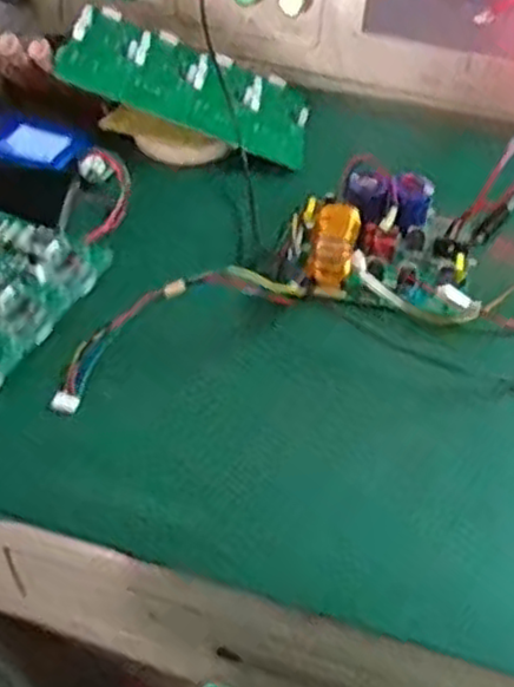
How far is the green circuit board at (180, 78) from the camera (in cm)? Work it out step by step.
Edges: (64, 41), (306, 141)
True size ~ 24.7 cm
Apparent size = sqrt((306 - 64)**2 + (141 - 41)**2) = 262 px
Focal length ~ 820 px
Depth = focal length * true size / apparent size = 820 * 24.7 / 262 = 77.3 cm
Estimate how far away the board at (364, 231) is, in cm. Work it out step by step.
Edges: (273, 264), (468, 264)
True size ~ 15.9 cm
Apparent size = 468 - 273 = 195 px
Depth = focal length * true size / apparent size = 820 * 15.9 / 195 = 66.9 cm
